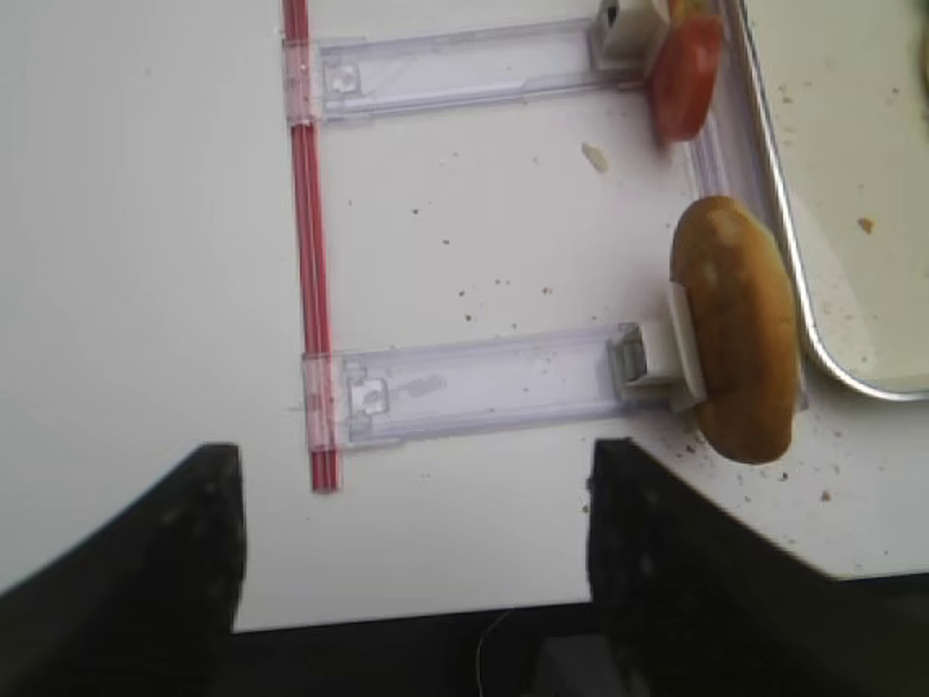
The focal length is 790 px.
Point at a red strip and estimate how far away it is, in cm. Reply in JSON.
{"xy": [310, 185], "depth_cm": 33.8}
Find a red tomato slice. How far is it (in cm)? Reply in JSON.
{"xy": [681, 83], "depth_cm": 29.2}
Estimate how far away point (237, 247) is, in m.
0.333
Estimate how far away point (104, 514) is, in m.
0.309
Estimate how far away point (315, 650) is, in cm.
29.9
